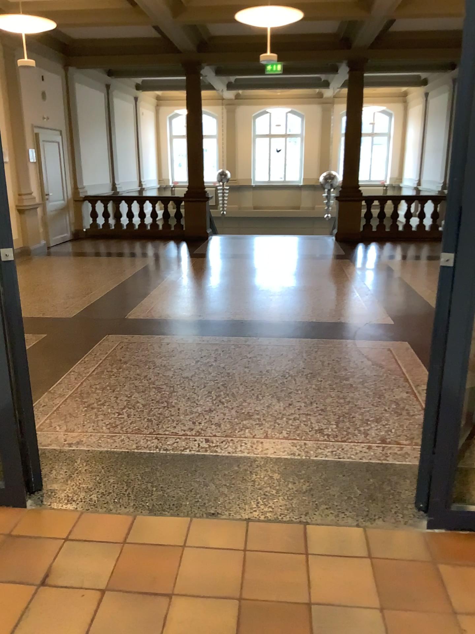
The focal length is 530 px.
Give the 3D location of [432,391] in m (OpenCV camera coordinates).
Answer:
(0.82, 0.34, 2.18)

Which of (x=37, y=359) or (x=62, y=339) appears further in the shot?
(x=62, y=339)

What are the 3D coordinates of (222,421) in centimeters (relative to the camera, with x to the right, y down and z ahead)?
(-8, 68, 323)

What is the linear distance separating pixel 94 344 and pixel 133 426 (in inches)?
61.5

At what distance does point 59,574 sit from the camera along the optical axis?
2006 mm

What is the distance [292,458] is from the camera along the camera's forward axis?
2.81m

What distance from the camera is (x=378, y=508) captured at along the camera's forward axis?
239cm

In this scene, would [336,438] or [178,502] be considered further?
[336,438]

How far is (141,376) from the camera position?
3.89 metres

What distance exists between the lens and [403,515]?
7.70 feet

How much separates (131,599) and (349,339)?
3.17 m

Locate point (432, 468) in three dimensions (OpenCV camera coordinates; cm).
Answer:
(83, 67, 223)

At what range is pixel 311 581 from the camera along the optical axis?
1.97 metres

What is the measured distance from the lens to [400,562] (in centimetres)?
206

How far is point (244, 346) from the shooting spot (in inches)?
177

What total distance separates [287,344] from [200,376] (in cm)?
98

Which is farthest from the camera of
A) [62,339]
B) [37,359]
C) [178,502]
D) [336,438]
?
[62,339]

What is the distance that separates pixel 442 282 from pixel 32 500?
2055 mm

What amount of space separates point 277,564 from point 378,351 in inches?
102

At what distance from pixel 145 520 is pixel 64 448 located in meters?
0.82

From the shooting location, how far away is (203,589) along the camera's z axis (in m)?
1.94

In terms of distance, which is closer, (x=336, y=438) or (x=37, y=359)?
(x=336, y=438)

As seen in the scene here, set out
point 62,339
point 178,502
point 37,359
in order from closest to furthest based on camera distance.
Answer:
point 178,502 → point 37,359 → point 62,339
